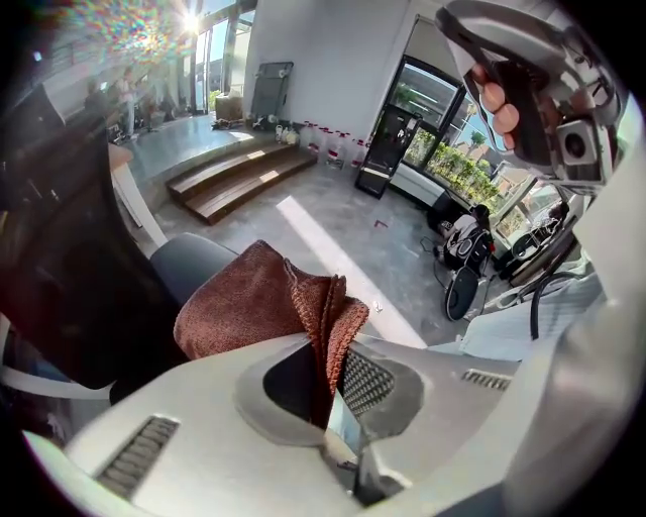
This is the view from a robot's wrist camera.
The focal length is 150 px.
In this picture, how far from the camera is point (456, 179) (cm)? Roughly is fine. 206 cm.
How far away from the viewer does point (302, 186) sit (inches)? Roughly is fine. 65 in, roughly.
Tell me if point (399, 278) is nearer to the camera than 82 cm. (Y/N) N
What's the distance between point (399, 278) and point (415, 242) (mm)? About 619 mm, straight-line.
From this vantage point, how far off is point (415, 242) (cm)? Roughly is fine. Looks like 154 cm.
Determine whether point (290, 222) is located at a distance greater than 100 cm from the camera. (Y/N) Y
